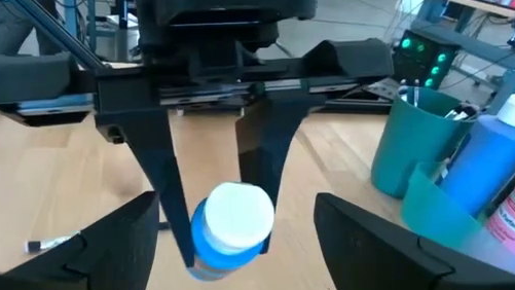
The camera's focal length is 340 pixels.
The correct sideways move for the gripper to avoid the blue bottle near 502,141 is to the left.
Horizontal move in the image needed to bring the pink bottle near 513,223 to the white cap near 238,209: left.
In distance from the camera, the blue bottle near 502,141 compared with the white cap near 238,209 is farther.
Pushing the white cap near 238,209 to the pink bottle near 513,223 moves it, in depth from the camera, farther
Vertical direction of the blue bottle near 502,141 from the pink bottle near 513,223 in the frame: up
